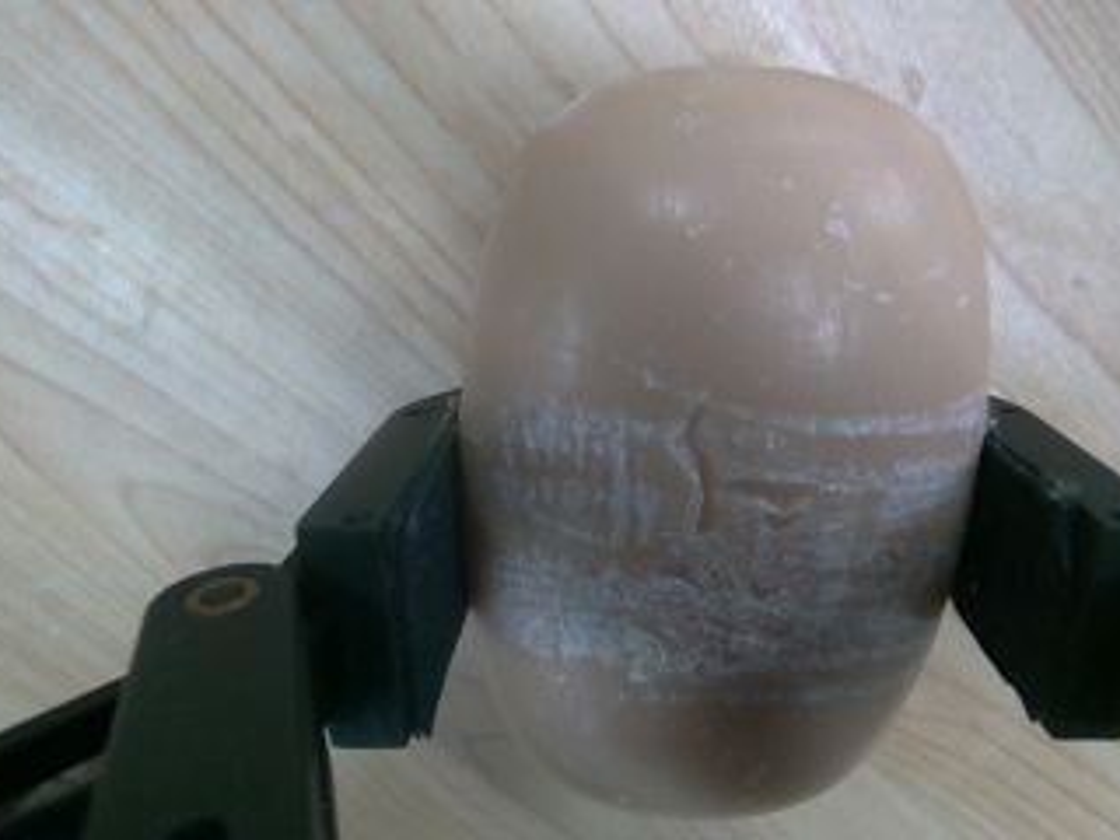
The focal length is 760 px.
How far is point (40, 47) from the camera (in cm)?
9.4
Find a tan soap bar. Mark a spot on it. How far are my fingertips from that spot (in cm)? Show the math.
Where the fingertips would meet: pixel (720, 463), depth ≈ 11.2 cm
Tan soap bar: pixel (726, 421), depth ≈ 6.8 cm
Ahead = object depth - fingertip depth = 6.8 - 11.2 = -4.4 cm
Right of the fingertips ≈ -0.3 cm
Down from the fingertips ≈ -0.6 cm
Straight-line distance = √(ahead² + right² + down²) = √((-4.4)² + (-0.3)² + (-0.6)²) = 4.5 cm
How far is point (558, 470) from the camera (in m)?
0.072
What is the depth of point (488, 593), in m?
0.082
